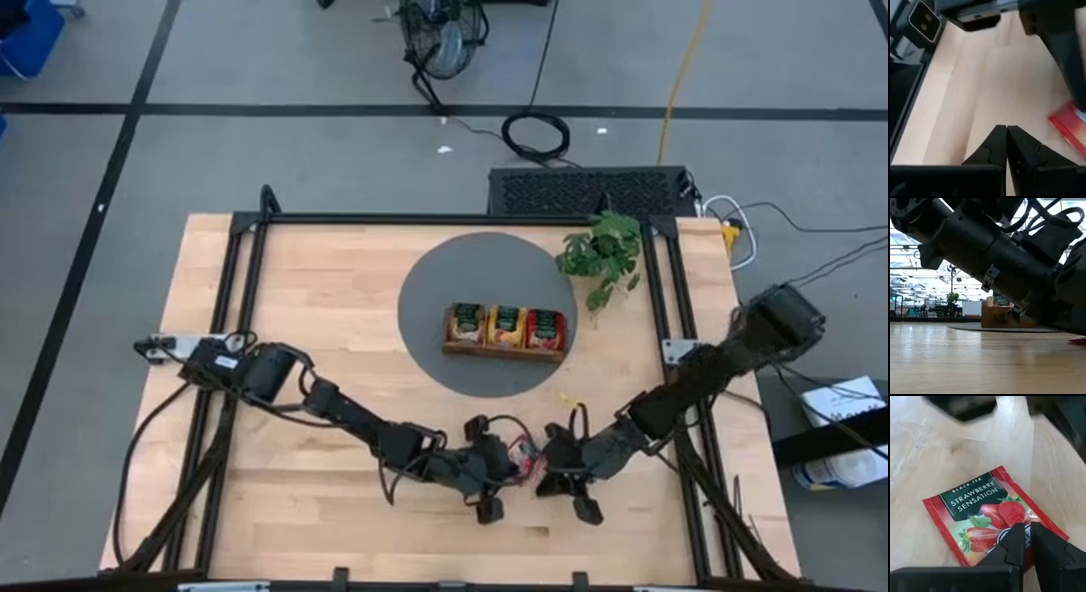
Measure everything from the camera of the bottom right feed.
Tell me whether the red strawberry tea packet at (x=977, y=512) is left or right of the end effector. left
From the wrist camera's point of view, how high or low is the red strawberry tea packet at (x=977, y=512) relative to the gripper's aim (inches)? up: 0.2 inches
